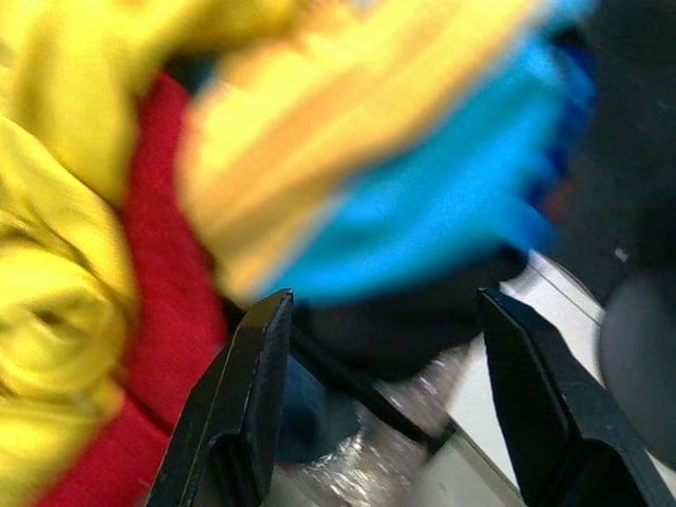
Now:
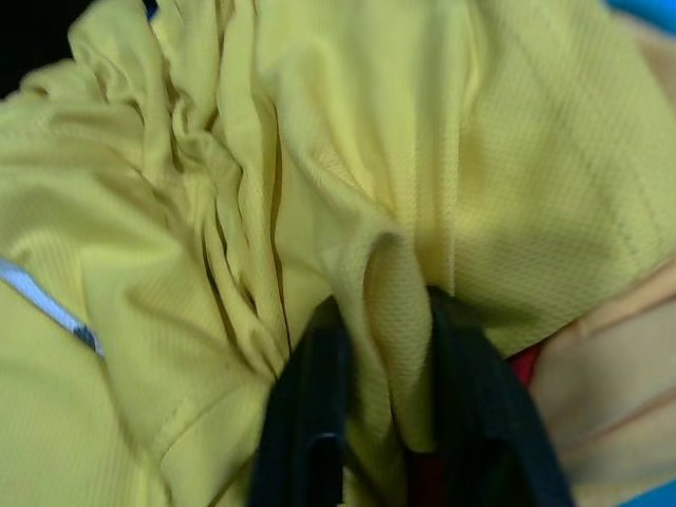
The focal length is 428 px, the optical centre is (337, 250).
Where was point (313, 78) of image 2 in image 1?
out of view
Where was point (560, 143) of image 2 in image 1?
out of view
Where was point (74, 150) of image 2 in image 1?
out of view
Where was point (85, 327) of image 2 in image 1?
out of view
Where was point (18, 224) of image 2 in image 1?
out of view
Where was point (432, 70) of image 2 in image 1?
out of view
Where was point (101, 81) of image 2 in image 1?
out of view
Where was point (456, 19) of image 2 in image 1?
out of view
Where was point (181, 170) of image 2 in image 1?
out of view
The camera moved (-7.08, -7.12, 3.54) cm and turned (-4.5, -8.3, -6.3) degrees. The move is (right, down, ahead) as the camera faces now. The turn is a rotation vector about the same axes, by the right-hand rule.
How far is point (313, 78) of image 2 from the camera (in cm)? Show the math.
Match in image 1: out of view, so can't triangulate
Depth ≈ 10.7 cm
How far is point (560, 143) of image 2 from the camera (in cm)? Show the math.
Match in image 1: out of view, so can't triangulate
Depth ≈ 8.1 cm
